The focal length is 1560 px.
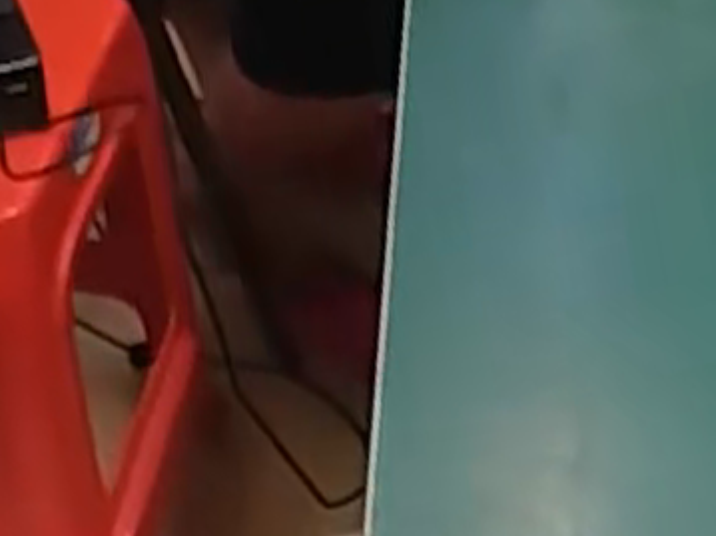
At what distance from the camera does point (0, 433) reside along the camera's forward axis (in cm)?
103.5

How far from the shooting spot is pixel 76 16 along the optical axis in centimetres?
109.6

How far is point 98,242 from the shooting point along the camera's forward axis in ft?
4.163

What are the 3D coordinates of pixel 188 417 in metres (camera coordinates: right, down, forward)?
(-0.161, 0.142, 1.466)

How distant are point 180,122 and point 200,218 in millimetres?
96

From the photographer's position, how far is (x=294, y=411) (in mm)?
1452

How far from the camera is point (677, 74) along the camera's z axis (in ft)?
1.914

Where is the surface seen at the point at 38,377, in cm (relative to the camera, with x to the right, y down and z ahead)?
(-21.0, 7.2, 101.2)

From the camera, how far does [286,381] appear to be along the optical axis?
4.845 ft

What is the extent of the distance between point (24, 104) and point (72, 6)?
0.152 meters

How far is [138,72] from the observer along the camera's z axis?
3.625 feet

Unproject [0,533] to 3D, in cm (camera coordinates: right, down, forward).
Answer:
(-25.5, 18.9, 108.9)

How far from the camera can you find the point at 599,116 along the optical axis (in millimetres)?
570

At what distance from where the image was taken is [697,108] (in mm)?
566
